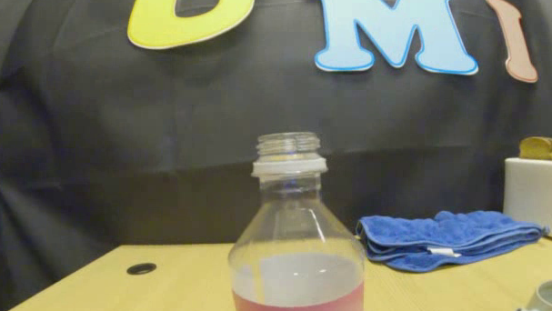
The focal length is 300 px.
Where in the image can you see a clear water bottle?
(299,299)

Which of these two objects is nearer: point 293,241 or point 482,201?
point 293,241

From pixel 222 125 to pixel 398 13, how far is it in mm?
486

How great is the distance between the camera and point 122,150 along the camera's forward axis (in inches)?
23.08

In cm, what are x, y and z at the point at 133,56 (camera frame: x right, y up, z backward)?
(-33.3, 27.6, -59.1)

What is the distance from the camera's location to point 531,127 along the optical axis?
513mm

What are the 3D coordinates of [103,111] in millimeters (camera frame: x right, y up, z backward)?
(-404, 134, -593)

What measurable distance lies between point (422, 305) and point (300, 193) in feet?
0.910

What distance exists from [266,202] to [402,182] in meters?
0.499

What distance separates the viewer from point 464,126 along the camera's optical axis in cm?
52.8

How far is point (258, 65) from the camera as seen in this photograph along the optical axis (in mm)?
566

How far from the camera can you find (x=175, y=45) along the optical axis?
581 mm

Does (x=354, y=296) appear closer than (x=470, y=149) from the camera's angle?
Yes

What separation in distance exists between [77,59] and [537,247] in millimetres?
1144

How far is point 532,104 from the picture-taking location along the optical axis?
51.4 centimetres

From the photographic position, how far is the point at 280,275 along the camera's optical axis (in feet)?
0.312

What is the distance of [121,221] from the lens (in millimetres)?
587

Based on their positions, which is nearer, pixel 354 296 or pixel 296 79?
pixel 354 296
